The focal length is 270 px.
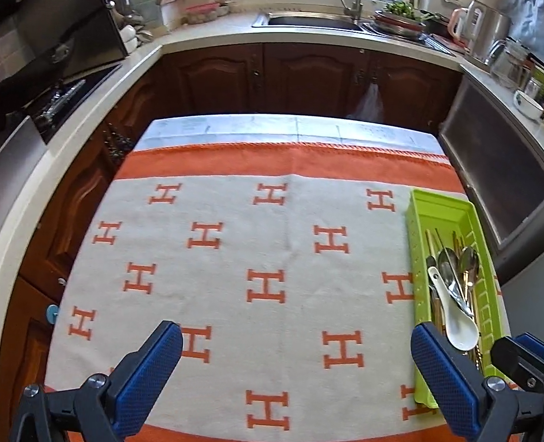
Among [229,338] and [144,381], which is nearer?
[144,381]

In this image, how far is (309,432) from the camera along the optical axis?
0.715ft

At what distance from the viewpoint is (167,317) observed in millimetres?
302

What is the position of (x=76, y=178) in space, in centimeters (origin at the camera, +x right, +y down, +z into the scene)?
(-41.1, -10.0, 46.1)

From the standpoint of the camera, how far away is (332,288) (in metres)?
0.320

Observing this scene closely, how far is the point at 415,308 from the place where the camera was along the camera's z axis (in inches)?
11.52

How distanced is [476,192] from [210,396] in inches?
36.47

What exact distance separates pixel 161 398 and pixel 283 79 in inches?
37.66

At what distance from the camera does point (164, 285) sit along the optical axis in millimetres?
328

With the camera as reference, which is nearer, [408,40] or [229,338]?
[229,338]

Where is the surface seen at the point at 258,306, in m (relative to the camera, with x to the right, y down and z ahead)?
(-0.017, 0.100, 0.310)

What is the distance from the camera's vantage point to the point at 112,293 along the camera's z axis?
0.320 meters

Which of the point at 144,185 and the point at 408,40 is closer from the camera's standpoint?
the point at 144,185

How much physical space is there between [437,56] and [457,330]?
940 mm

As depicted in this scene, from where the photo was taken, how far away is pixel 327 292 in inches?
12.50

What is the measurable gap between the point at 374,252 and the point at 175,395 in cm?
31.1

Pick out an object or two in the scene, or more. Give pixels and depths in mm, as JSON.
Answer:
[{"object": "sink", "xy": [313, 20], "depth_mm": 957}]

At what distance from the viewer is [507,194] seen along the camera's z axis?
0.575 m
